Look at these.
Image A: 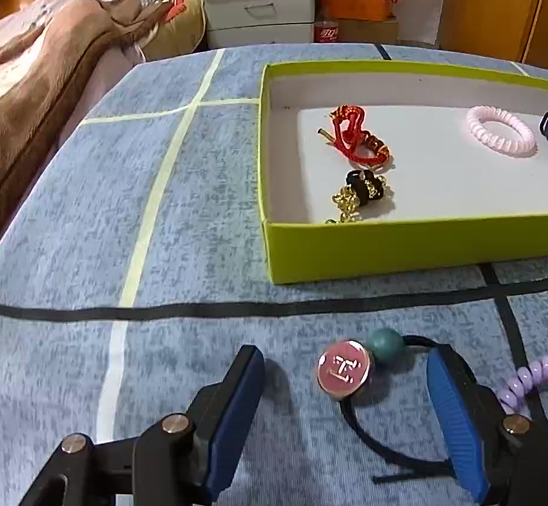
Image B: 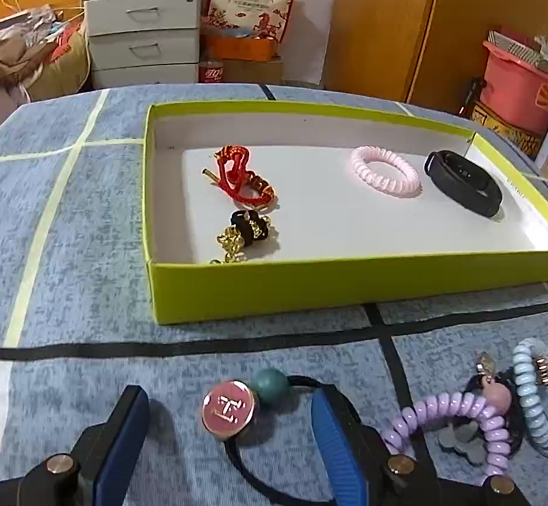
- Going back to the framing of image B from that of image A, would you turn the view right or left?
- Right.
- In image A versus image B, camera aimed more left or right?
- Left.
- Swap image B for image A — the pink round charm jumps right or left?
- Right.
